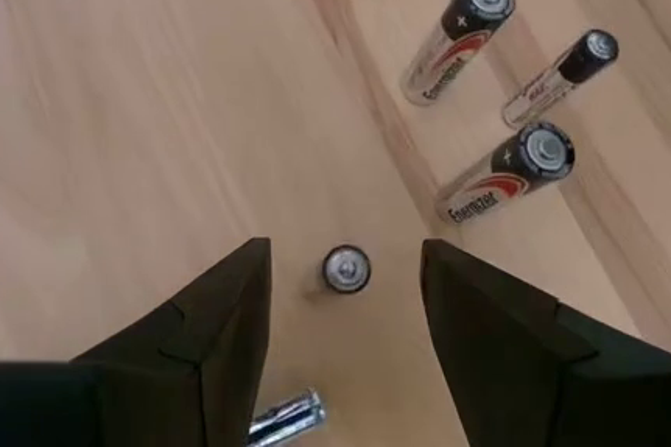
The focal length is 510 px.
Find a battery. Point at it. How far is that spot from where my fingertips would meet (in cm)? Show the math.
Where the fingertips would meet: at (356, 260), depth: about 11.0 cm
Battery: at (483, 3), depth: about 12.1 cm
Forward = object depth - fingertip depth = 12.1 - 11.0 = 1.1 cm
Right of the fingertips: about 3.2 cm
Down from the fingertips: about -6.0 cm
Total distance = sqrt(forward^2 + right^2 + down^2) = sqrt(1.1^2 + 3.2^2 + (-6.0)^2) = 6.9 cm
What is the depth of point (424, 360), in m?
0.143
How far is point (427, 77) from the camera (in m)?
0.151
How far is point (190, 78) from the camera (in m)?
0.160
